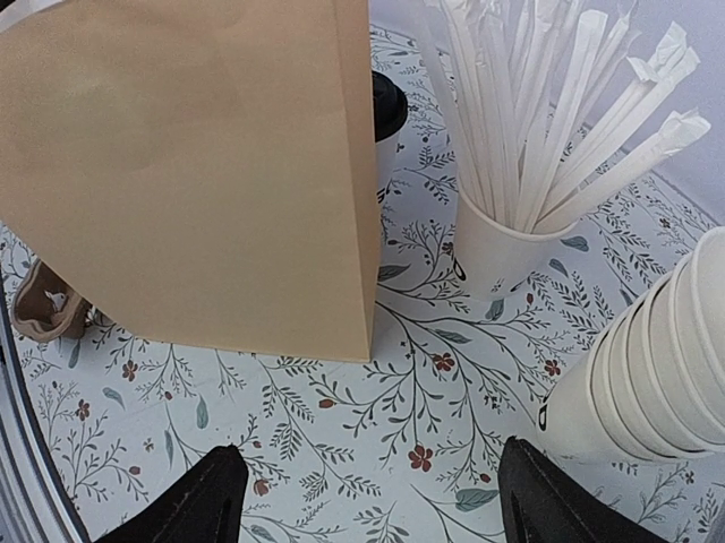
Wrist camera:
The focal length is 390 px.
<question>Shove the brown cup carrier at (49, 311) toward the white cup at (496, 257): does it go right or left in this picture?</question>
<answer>right</answer>
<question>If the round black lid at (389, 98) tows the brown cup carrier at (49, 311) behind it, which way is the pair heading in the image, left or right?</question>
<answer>right</answer>
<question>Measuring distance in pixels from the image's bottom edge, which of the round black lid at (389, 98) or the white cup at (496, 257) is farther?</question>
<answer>the round black lid</answer>
